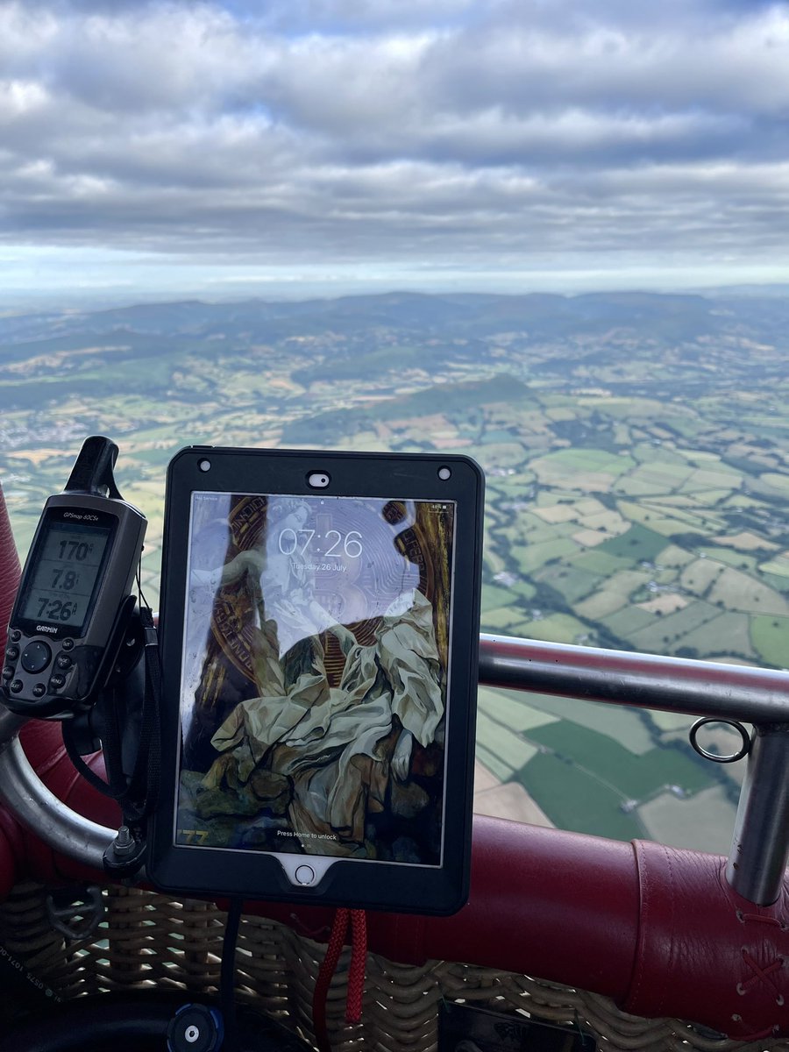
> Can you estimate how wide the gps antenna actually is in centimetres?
2.1 centimetres
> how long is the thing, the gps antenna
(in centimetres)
3.3 centimetres
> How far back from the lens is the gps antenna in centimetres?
51.9 centimetres
